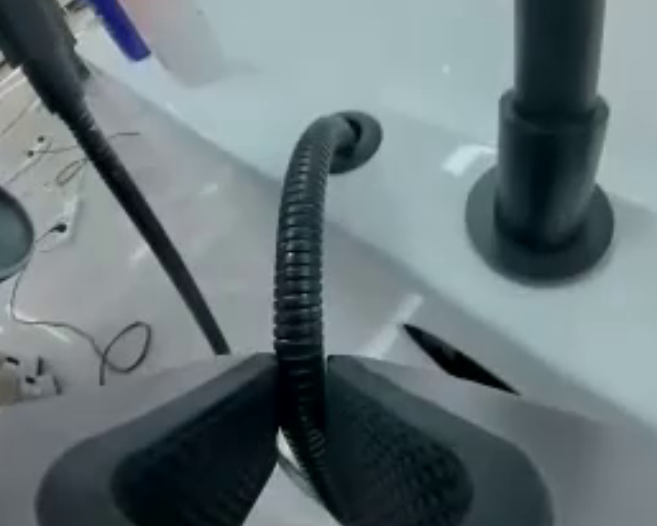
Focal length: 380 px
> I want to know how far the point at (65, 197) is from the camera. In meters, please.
~1.26 m
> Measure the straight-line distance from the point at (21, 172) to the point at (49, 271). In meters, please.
~0.84 m
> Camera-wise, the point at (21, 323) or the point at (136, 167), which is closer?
the point at (21, 323)
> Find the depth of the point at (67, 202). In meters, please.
~1.21 m
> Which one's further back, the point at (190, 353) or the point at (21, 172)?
the point at (21, 172)
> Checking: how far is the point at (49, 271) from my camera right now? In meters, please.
~1.09 m
